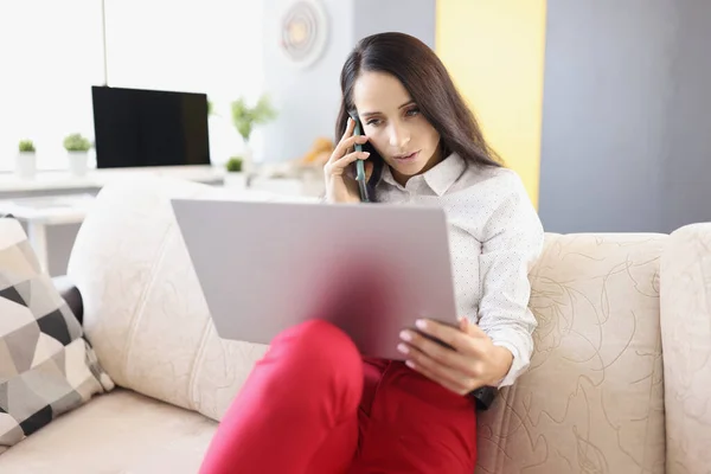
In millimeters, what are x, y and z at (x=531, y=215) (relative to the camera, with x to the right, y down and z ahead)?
(307, -38, 1079)

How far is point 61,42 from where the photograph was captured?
10.3 feet

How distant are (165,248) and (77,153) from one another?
6.06ft

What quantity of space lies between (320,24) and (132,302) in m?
2.87

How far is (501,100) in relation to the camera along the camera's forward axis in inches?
123

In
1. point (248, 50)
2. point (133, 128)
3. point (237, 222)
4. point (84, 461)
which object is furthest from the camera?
point (248, 50)

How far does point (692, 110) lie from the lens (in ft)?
8.21

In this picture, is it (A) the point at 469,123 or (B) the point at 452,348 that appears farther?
(A) the point at 469,123

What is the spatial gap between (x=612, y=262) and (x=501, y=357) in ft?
0.95

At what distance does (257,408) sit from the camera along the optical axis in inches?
28.2

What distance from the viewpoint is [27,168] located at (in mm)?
2748

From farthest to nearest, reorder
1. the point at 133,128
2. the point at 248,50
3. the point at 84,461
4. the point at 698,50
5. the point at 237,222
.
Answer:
the point at 248,50 > the point at 133,128 > the point at 698,50 > the point at 84,461 > the point at 237,222

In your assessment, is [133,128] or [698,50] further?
[133,128]

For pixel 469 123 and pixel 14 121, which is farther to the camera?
pixel 14 121

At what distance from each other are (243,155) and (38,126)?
43.9 inches

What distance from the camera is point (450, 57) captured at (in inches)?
130

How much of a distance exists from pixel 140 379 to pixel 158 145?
198 cm

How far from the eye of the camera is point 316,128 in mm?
3939

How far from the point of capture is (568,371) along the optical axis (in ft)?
3.12

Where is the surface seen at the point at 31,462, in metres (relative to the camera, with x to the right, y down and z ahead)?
(-0.57, 0.39, 1.08)

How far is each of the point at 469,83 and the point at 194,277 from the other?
2.29 meters

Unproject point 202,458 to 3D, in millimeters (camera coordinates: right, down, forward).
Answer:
(-274, 394, 1104)

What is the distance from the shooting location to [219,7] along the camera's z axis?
3990 millimetres
